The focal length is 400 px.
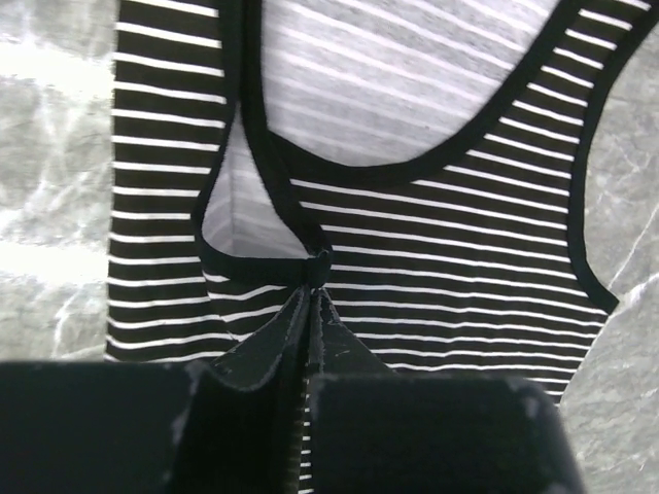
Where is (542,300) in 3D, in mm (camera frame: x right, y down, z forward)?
(134, 31, 250)

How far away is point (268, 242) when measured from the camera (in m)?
0.187

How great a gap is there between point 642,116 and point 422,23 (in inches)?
5.96

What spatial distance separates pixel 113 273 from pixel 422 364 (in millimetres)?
171

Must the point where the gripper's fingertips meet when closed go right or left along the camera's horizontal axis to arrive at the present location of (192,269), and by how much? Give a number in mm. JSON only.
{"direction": "left", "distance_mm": 55}

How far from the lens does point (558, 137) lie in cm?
21.8

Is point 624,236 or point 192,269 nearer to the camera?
point 192,269

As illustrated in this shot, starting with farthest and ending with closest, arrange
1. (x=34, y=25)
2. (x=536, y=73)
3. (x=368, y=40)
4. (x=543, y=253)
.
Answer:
(x=543, y=253) > (x=536, y=73) > (x=368, y=40) > (x=34, y=25)

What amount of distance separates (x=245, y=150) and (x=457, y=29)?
112mm

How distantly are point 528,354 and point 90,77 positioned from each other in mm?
281

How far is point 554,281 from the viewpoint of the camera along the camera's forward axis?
0.249 meters

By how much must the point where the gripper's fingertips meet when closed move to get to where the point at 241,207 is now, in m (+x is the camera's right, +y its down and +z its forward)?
(-0.032, -0.036, 0.030)

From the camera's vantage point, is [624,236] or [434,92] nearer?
[434,92]

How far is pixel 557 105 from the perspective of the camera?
21.1 cm

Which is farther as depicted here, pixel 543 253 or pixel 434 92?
pixel 543 253

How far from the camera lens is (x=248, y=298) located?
189 millimetres

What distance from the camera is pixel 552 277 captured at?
9.73 inches

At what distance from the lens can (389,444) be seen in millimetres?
30

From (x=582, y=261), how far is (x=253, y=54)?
22.7cm

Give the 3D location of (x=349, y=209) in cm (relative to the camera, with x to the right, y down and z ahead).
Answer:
(1.0, -1.9, 19.4)

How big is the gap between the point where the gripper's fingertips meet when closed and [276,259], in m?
0.043

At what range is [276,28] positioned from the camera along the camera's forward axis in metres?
0.162

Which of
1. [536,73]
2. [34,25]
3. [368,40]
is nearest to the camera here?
[34,25]

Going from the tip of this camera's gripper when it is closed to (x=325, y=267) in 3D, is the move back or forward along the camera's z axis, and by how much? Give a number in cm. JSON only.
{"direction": "forward", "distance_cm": 3.4}

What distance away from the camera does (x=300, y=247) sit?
192 millimetres

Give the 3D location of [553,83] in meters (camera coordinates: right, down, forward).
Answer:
(0.117, -0.086, 0.206)

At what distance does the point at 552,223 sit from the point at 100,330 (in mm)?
245
